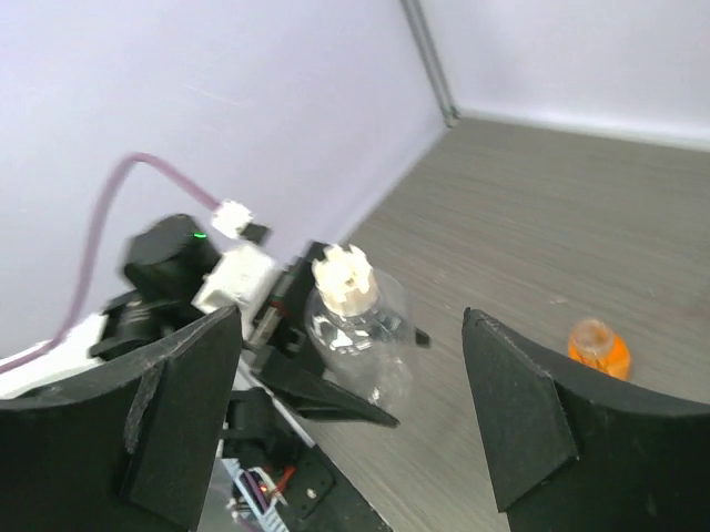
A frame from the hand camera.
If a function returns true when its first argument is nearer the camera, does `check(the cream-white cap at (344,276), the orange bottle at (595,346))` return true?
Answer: Yes
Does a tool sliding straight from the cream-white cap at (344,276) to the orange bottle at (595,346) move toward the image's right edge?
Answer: Yes
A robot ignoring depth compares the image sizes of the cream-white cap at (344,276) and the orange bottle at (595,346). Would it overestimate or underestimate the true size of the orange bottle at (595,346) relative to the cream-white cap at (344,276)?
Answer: Underestimate
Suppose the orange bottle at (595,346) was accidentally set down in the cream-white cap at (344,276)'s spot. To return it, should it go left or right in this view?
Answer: Right
